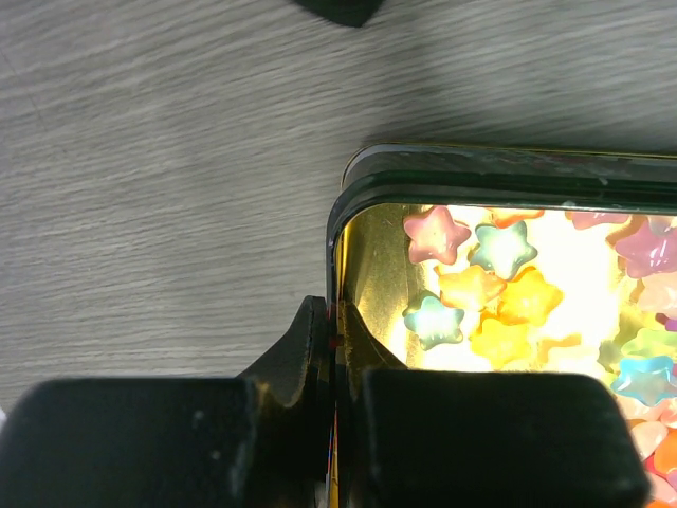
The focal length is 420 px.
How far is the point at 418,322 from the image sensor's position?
151mm

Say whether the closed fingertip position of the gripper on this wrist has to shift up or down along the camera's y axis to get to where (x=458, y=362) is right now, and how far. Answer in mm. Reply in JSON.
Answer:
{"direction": "down", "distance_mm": 22}

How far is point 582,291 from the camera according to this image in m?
0.141

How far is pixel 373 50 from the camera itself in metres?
0.133

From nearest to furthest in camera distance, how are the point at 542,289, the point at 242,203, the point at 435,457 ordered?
the point at 435,457 < the point at 542,289 < the point at 242,203

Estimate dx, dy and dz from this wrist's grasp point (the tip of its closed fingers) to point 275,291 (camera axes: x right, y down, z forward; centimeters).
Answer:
(-2.4, -0.3, 2.7)

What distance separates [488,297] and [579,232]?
3.6 centimetres

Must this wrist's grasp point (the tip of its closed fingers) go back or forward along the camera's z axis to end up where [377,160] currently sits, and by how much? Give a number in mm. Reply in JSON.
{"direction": "back", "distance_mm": 25}

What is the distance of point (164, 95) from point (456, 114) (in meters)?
0.104

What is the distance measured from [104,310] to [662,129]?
9.21 inches

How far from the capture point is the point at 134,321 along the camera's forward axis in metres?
0.197

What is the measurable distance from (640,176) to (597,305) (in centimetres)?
5.2

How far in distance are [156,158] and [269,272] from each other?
63 millimetres

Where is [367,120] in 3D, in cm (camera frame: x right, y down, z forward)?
(1.0, -4.6, 14.2)

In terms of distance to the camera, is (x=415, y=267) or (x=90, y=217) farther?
(x=90, y=217)

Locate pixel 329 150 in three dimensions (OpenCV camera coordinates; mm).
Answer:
(-4, -38, 148)

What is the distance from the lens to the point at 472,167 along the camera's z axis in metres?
0.110

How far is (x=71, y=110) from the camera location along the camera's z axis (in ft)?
0.520

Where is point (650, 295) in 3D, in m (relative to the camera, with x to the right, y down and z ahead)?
(0.104, 0.013, 0.138)

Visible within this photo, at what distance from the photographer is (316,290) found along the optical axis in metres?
0.173

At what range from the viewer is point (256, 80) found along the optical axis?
5.61 inches

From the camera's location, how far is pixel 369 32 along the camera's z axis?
0.131 meters

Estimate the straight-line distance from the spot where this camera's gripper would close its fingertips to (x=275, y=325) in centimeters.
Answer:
4.5

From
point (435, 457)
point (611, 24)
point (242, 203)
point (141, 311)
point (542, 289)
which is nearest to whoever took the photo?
point (435, 457)

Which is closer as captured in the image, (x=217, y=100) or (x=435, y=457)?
(x=435, y=457)

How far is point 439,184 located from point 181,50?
103mm

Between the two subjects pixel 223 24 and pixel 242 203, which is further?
pixel 242 203
